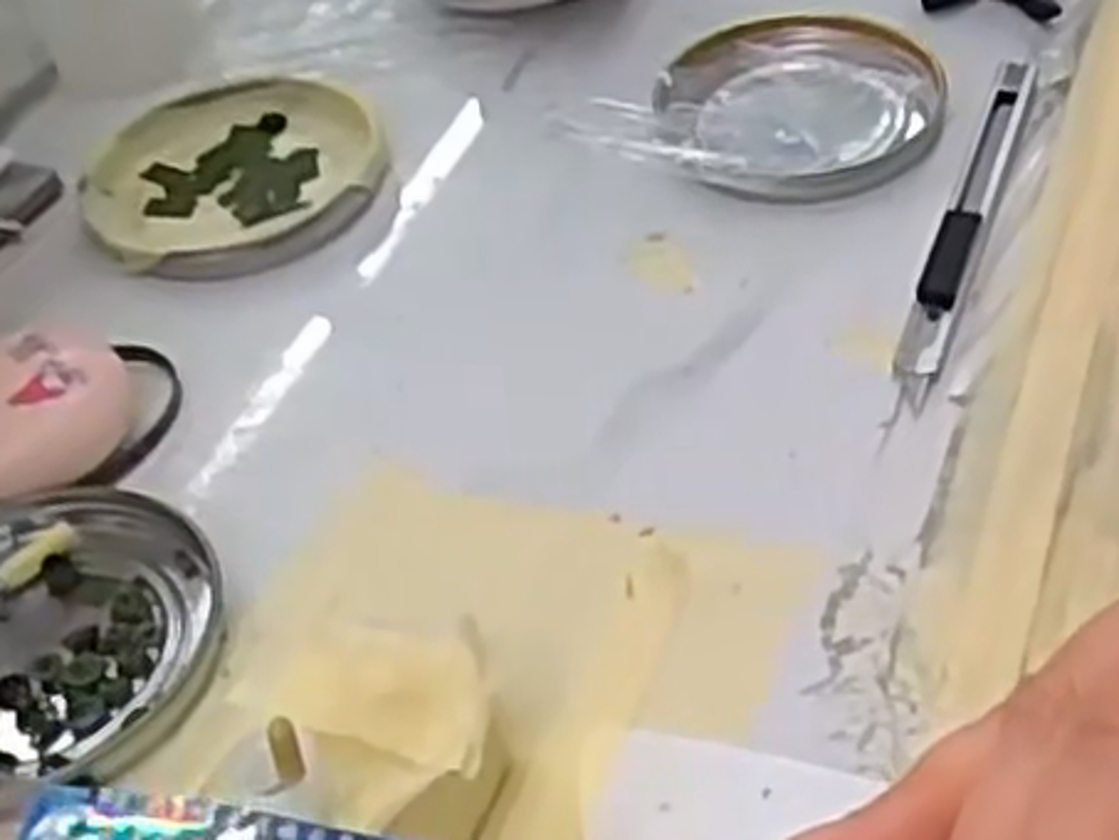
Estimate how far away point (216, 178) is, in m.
0.43
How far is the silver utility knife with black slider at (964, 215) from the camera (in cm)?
40.3
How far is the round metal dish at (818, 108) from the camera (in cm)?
43.8
